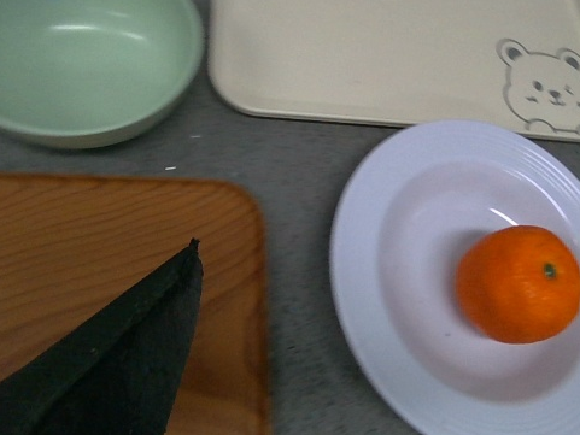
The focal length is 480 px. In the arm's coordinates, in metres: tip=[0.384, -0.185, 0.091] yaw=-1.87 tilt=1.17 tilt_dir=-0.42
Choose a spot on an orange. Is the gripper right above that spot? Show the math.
Orange: at (519, 277)
Where the gripper would land: (265, 419)
Offset right in the image ~ 0.122 m
Offset up in the image ~ 0.068 m
Image right, in the arm's axes = (cos(yaw), sin(yaw)) = (cos(-1.87), sin(-1.87)) = (-0.295, -0.956)
Image up, in the arm's axes = (-sin(yaw), cos(yaw)) = (0.956, -0.295)
Move = offset right * image right + offset up * image up = 0.122 * (-0.295, -0.956) + 0.068 * (0.956, -0.295) = (0.029, -0.137) m
Goal = tip + move = (0.384, -0.185) + (0.029, -0.137) = (0.413, -0.322) m
Length of the move = sqrt(0.029**2 + (-0.137)**2) = 0.140 m
Lined up (within 0.02 m)? 0.140 >= 0.02, so no
